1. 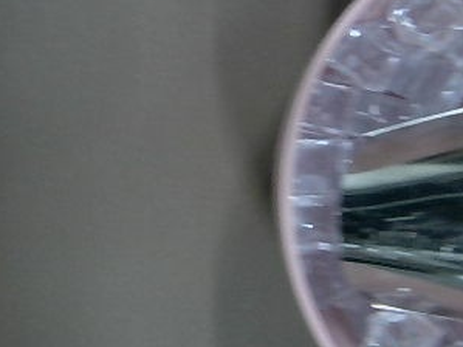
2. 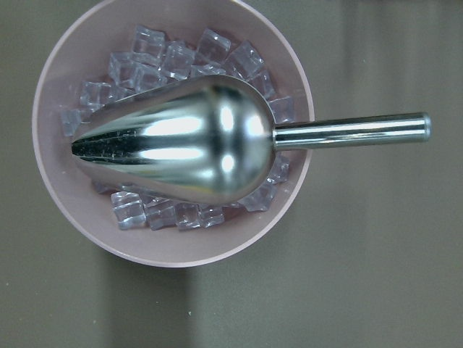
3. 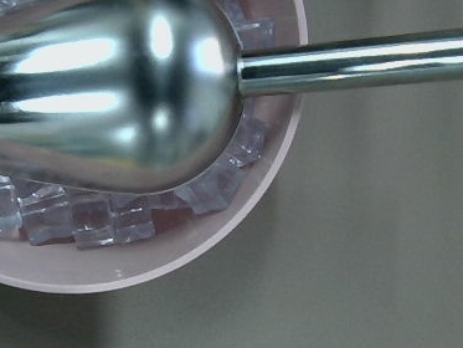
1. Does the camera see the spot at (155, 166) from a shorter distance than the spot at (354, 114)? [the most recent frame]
yes
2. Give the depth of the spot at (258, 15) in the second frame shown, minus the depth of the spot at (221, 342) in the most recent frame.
-101 millimetres
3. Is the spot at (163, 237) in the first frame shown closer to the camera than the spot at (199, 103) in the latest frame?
no
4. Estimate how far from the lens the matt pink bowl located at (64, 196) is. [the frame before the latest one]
247 millimetres
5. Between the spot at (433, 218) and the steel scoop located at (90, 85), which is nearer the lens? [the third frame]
the steel scoop located at (90, 85)
